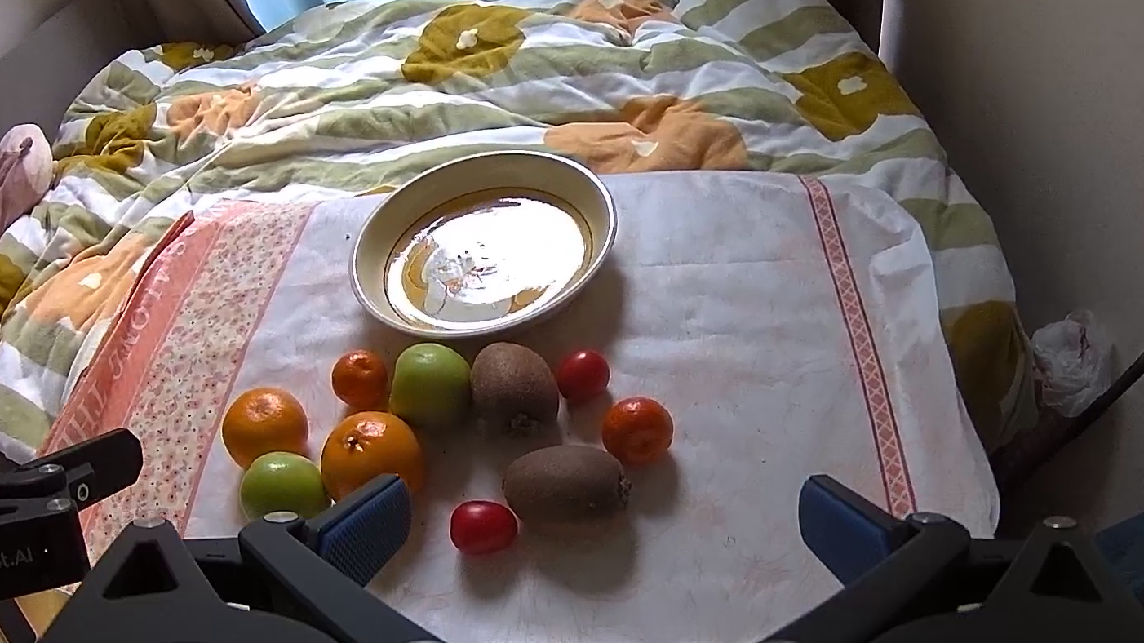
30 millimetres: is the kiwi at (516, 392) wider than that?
Yes
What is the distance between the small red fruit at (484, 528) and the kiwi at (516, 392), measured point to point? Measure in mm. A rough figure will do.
Roughly 78 millimetres in a straight line.
